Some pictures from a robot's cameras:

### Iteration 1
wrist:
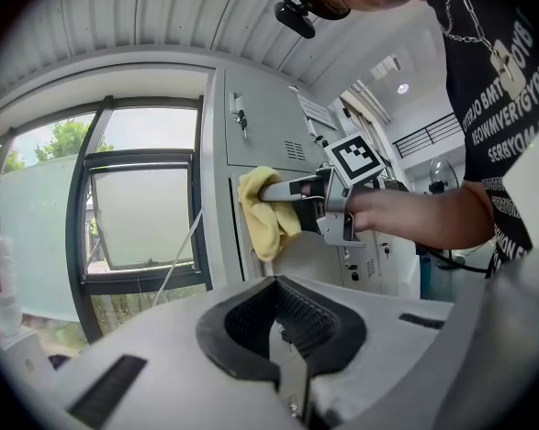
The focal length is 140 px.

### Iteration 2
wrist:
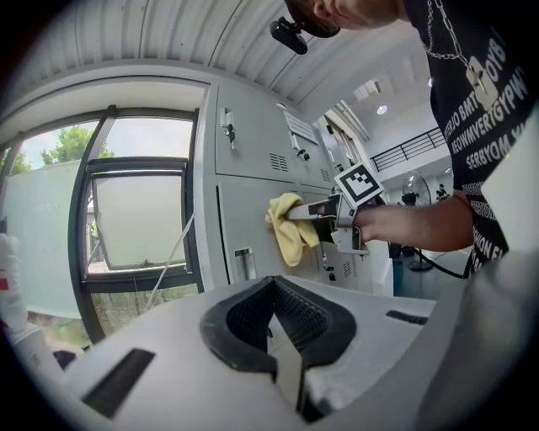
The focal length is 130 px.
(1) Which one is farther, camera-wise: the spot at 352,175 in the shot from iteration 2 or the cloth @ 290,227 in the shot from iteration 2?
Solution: cloth @ 290,227 in the shot from iteration 2

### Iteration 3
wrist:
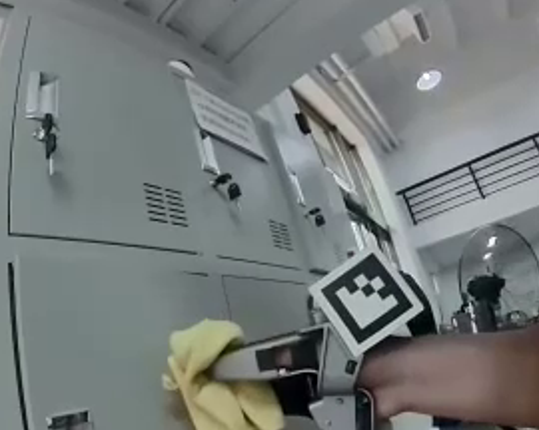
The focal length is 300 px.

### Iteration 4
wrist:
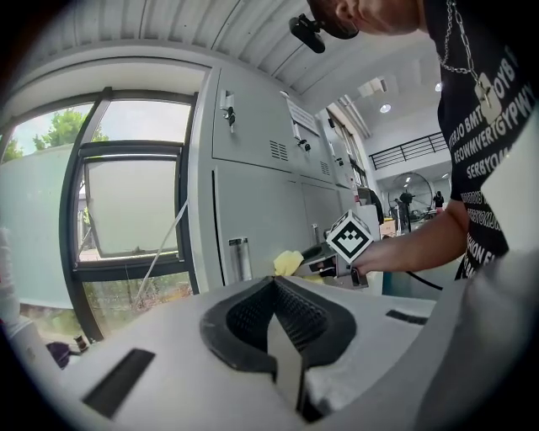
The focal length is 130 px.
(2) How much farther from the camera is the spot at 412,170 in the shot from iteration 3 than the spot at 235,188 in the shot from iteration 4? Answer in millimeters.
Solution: 6458
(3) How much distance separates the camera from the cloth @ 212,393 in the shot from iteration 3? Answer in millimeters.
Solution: 245
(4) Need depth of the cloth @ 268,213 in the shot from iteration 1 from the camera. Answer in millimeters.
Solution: 231
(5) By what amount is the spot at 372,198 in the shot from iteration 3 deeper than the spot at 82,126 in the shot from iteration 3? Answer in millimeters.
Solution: 5627
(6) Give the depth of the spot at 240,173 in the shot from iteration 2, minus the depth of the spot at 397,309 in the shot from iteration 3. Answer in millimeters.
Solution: 99
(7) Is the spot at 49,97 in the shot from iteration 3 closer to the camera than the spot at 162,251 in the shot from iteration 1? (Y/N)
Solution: Y
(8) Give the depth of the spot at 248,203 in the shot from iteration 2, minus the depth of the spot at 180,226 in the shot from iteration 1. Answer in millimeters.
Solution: -565
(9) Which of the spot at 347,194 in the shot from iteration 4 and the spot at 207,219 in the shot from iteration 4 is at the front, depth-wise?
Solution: spot at 207,219 in the shot from iteration 4
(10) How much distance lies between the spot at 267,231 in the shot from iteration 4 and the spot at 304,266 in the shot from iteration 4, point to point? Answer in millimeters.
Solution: 118
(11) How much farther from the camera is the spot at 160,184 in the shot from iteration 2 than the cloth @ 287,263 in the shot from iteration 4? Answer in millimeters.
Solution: 528
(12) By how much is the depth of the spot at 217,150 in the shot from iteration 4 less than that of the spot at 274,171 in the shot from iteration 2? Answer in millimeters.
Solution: 127
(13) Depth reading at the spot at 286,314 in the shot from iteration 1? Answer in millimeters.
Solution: 85
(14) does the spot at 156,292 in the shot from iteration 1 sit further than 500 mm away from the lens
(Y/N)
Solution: Y
